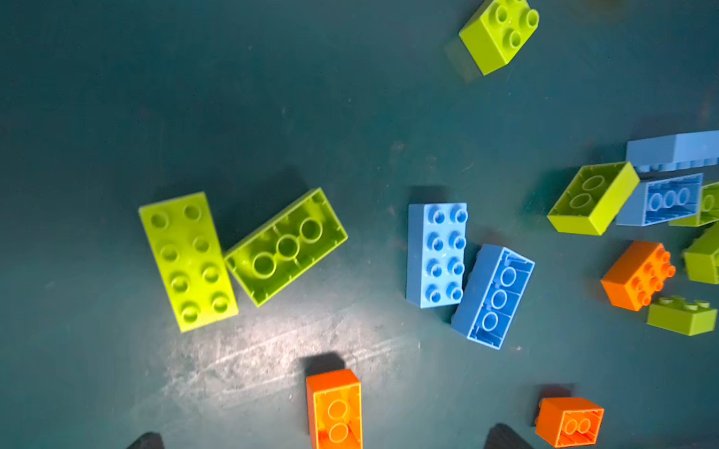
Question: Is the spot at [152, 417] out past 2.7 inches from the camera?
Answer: Yes.

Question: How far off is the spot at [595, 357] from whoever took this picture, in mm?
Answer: 317 millimetres.

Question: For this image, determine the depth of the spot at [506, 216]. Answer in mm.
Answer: 256 millimetres.

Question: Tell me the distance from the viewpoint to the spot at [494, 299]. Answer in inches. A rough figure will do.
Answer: 9 inches.

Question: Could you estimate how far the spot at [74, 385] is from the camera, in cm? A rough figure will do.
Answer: 15 centimetres.

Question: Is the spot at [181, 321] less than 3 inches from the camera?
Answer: No.

